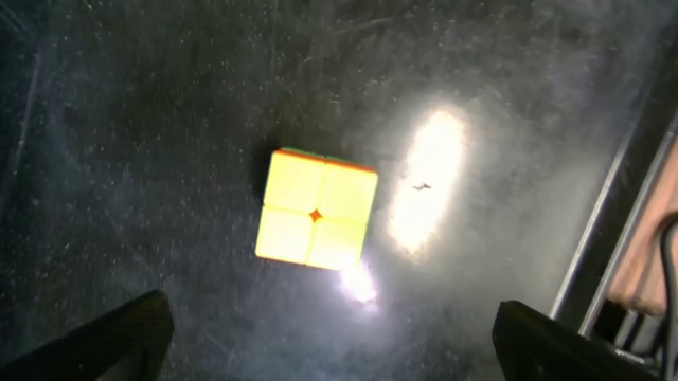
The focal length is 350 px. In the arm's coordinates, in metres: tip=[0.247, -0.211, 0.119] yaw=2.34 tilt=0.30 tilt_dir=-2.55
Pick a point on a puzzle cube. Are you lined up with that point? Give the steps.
Puzzle cube: pixel (319, 207)
Going straight down, the gripper lands at: (331, 225)
Error right in the picture ≈ -0.007 m
Error up in the picture ≈ 0.009 m
Picture right, in the arm's axes = (cos(yaw), sin(yaw)) = (cos(2.34), sin(2.34)) = (-0.696, 0.718)
Picture up, in the arm's axes = (-sin(yaw), cos(yaw)) = (-0.718, -0.696)
Move = error right × picture right + error up × picture up = -0.007 × (-0.696, 0.718) + 0.009 × (-0.718, -0.696) = (-0.002, -0.011) m
New position = tip + move = (0.247, -0.211) + (-0.002, -0.011) = (0.245, -0.222) m
Length of the move = √((-0.002)² + (-0.011)²) = 0.011 m
Lined up (within 0.02 m)? 0.011 < 0.02, so yes
